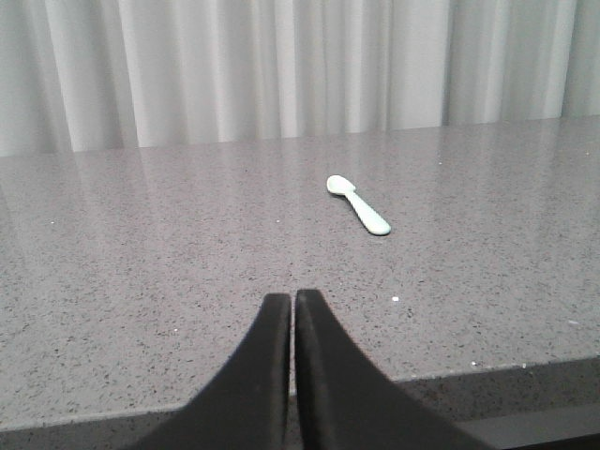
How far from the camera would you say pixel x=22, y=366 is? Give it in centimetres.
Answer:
29.9cm
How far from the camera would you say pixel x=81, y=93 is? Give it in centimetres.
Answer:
82.3cm
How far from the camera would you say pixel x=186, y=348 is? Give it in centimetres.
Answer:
30.8cm
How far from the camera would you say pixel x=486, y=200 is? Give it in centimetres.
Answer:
52.9cm
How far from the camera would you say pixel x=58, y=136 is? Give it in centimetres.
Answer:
86.8cm
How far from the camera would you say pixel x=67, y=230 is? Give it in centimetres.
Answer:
50.4cm
